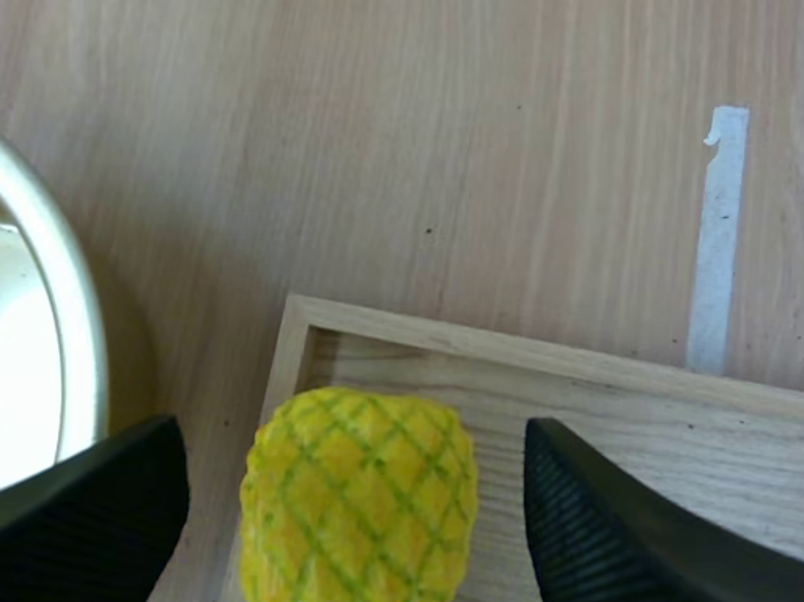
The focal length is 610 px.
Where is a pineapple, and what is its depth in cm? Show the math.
Position in the image: (361, 484)
Endpoints: (243, 519), (474, 519)
Size in pixels = 474 - 243 = 231 px
Physical size: about 5.3 cm
Depth = focal length * physical size / size in pixels = 610 * 5.3 / 231 = 14.0 cm
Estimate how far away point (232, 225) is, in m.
0.205
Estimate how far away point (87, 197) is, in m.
0.209
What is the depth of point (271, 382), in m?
0.174
